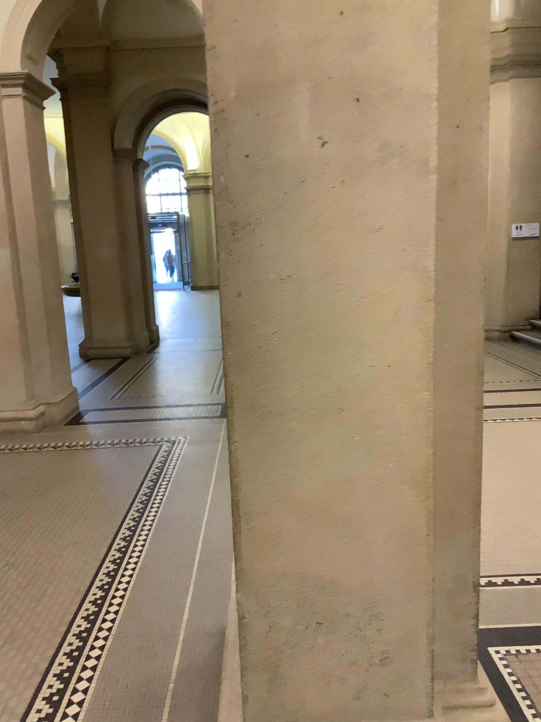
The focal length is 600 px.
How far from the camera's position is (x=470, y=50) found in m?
1.53

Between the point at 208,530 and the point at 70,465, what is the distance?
1702 millimetres

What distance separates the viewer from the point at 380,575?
1627mm

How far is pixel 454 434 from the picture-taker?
5.68 feet

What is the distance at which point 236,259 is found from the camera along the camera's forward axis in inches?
58.0

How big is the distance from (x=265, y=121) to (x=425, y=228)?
0.46 m

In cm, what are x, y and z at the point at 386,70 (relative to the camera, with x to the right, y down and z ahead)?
(27, -66, 140)

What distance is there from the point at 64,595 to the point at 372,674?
176 centimetres

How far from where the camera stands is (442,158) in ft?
5.07

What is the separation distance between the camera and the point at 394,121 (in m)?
1.42

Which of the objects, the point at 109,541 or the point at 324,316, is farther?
the point at 109,541

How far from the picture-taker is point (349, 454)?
5.13ft

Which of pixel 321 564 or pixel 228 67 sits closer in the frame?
pixel 228 67

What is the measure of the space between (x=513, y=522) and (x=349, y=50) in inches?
113

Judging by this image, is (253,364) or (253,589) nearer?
(253,364)

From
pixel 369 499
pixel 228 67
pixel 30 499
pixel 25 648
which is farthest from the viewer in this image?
pixel 30 499

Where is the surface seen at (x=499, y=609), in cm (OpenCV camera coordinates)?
(100, 112, 262)

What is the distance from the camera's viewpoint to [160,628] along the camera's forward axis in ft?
8.49

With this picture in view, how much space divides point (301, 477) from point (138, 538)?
2.13 metres

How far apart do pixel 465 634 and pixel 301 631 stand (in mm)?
545

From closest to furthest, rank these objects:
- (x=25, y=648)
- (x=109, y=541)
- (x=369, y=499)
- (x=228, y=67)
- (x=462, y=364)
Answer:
(x=228, y=67)
(x=369, y=499)
(x=462, y=364)
(x=25, y=648)
(x=109, y=541)

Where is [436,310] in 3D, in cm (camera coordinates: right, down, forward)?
(45, -12, 163)

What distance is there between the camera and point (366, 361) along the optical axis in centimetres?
152
